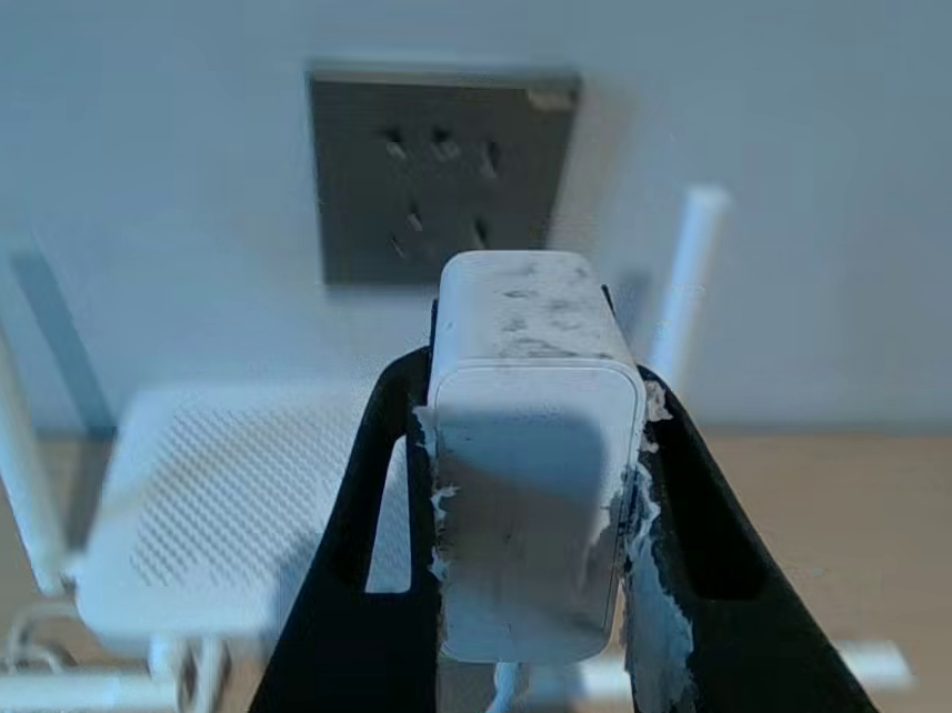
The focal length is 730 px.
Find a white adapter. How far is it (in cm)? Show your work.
Location: (534, 501)
Opposite edges: (430, 457), (638, 457)
Apparent span = 638 - 430 = 208 px
Physical span ~ 3.0 cm
Depth = focal length * physical span / apparent span = 730 * 3.0 / 208 = 10.5 cm
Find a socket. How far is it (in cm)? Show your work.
Location: (442, 173)
Opposite edges: (314, 177), (561, 180)
Apparent span = sqrt((561 - 314)**2 + (180 - 177)**2) = 247 px
Physical span ~ 9.0 cm
Depth = focal length * physical span / apparent span = 730 * 9.0 / 247 = 26.6 cm
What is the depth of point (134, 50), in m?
0.23
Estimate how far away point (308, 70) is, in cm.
23.4
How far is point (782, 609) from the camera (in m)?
0.08
